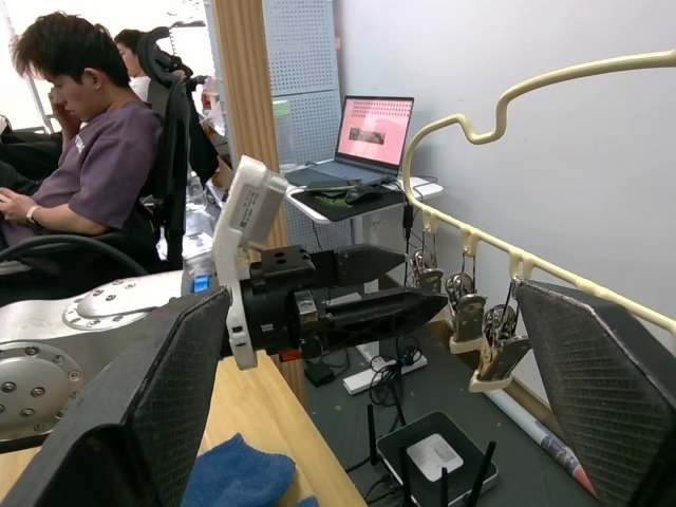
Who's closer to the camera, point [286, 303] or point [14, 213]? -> Point [286, 303].
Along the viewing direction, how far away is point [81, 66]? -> About 102.3 cm.
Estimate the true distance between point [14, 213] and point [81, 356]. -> About 110.7 cm.
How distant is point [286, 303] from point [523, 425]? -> About 138.5 cm.
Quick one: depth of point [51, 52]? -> About 98.8 cm.
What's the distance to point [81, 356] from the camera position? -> About 20.6 cm.
